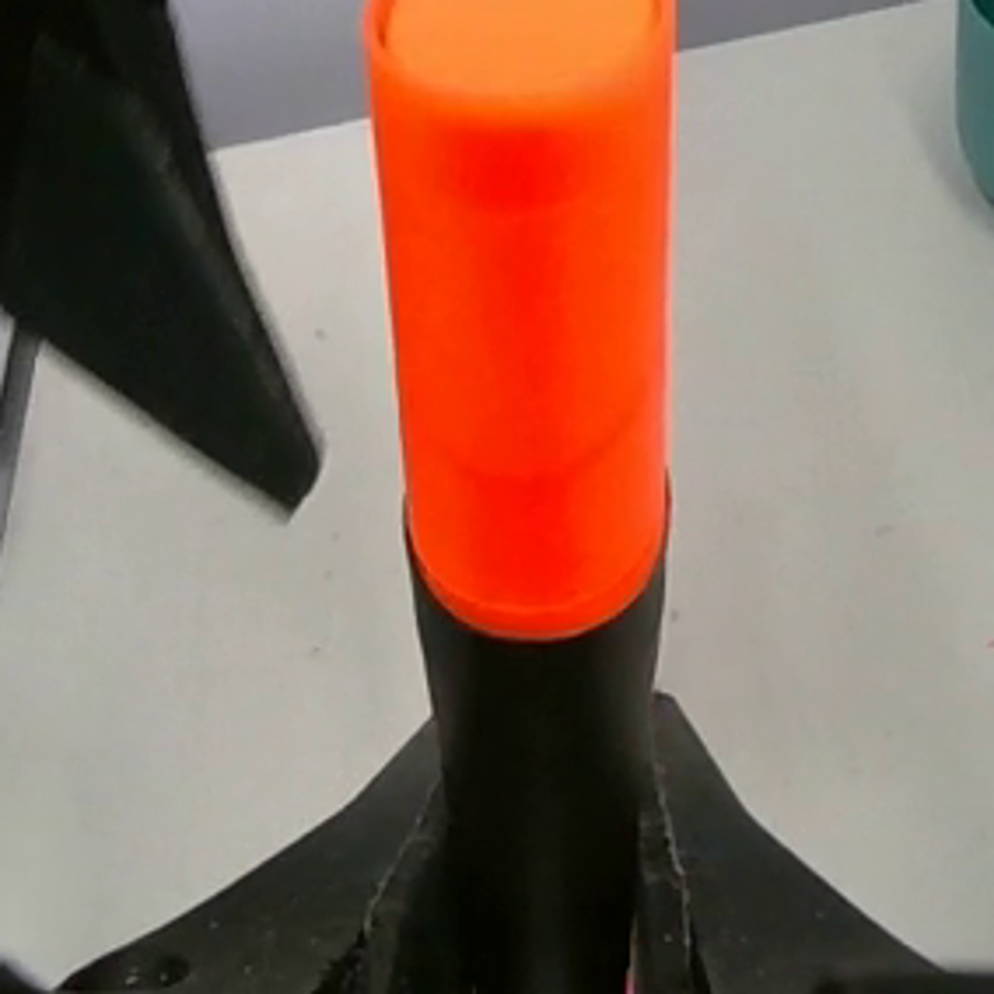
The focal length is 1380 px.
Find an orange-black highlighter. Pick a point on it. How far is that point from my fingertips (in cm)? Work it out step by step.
Where the fingertips would meet: pixel (565, 726), depth ~ 14.9 cm
Orange-black highlighter: pixel (519, 29), depth ~ 6.4 cm
Forward = object depth - fingertip depth = 6.4 - 14.9 = -8.5 cm
Right of the fingertips ~ 0.1 cm
Down from the fingertips ~ -4.2 cm
Straight-line distance = sqrt(forward**2 + right**2 + down**2) = sqrt((-8.5)**2 + 0.1**2 + (-4.2)**2) = 9.5 cm
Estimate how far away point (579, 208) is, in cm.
6.4
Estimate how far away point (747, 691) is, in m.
0.466
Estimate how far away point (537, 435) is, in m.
0.073
